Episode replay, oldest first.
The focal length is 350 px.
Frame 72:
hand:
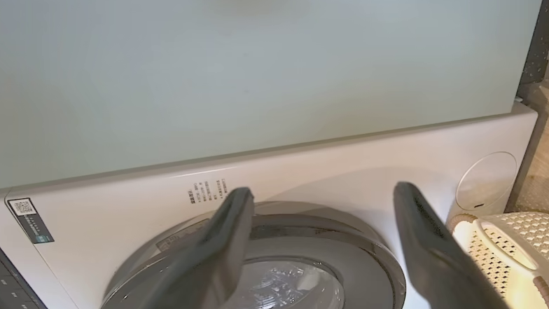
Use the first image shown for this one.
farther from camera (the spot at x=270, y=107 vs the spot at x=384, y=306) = The spot at x=384, y=306.
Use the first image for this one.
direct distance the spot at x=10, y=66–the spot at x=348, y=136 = 34.5 cm.
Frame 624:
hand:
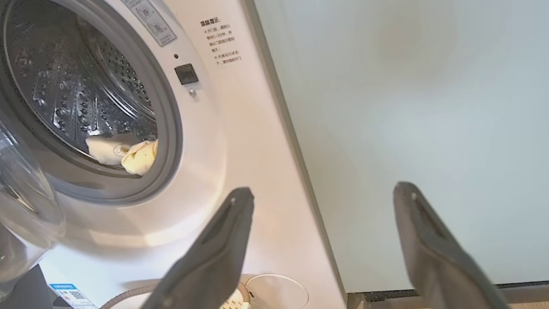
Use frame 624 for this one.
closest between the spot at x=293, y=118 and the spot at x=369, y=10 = The spot at x=369, y=10.
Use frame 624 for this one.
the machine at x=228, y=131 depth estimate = 42.6 cm.
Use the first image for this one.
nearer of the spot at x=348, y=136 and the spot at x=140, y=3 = The spot at x=140, y=3.
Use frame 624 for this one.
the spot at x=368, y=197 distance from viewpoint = 43.7 cm.
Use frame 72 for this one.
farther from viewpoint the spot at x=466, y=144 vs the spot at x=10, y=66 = The spot at x=466, y=144.
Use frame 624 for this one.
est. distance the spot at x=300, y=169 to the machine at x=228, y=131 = 10.0 cm.
